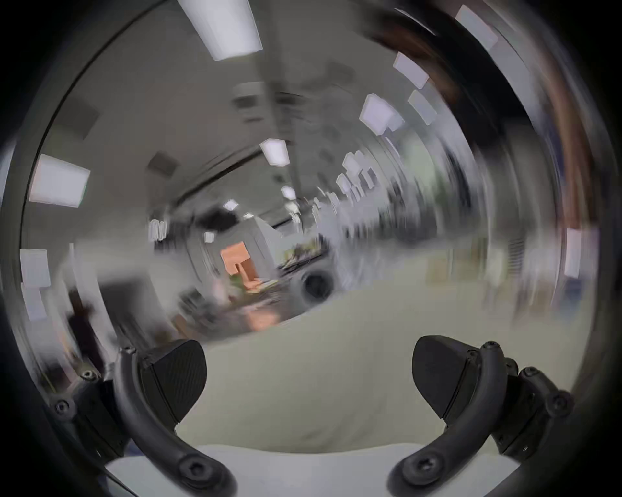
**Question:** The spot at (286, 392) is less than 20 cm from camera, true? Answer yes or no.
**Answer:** no

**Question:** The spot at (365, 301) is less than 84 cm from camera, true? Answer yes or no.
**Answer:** no

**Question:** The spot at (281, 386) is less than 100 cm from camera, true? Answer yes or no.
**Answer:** yes

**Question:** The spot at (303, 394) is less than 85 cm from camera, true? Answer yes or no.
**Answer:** yes

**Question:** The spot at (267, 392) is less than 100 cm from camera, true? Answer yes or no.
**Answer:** yes

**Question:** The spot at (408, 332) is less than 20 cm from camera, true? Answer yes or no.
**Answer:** no

